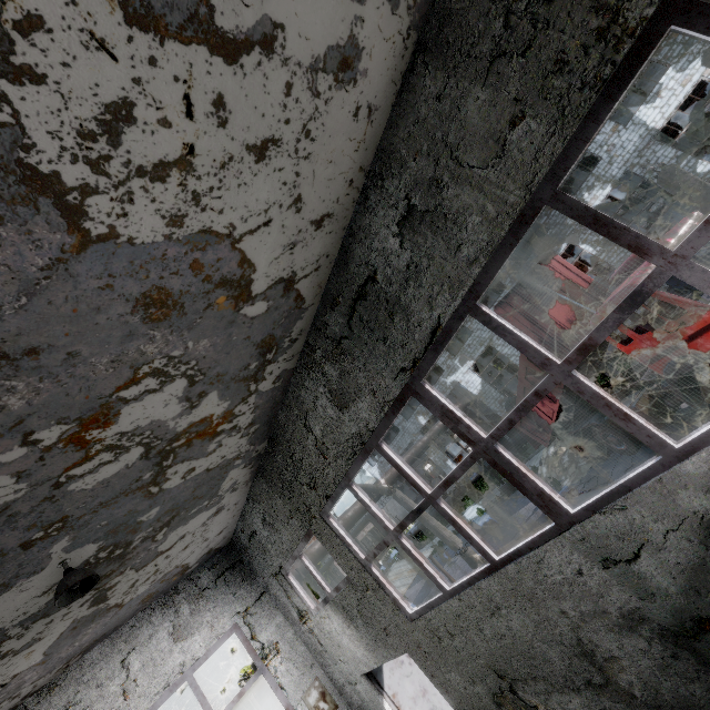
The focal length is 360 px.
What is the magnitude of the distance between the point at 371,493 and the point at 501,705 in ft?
31.0

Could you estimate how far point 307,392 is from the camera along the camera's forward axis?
625cm

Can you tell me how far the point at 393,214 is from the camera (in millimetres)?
4215

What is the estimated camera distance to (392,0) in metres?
3.03

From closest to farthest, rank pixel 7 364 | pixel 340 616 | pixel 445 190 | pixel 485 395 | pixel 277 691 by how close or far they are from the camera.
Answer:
pixel 7 364, pixel 445 190, pixel 340 616, pixel 277 691, pixel 485 395

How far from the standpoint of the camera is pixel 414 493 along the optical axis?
137ft

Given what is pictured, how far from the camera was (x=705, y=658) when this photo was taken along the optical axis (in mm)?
3553

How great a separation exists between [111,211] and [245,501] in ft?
27.5

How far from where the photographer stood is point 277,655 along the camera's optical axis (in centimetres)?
932

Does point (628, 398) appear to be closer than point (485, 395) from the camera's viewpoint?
Yes

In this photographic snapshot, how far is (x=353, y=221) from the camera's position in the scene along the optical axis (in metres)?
4.59

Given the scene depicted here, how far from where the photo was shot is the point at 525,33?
297 cm

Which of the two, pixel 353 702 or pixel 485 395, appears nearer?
pixel 353 702

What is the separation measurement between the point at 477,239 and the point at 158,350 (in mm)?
3522

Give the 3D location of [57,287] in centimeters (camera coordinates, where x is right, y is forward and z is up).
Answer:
(-218, 260, 49)

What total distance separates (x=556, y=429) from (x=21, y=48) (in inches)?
626

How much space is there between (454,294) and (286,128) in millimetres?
2351

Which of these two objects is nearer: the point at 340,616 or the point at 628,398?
the point at 340,616

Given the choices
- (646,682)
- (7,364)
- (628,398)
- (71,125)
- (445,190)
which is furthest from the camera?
(628,398)

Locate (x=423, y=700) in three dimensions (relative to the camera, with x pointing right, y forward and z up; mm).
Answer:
(1565, 8141, -7924)

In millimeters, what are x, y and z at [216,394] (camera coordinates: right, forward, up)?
(-1956, 5027, -558)

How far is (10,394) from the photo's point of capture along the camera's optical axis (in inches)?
113

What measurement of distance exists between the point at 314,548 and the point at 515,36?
44.8ft
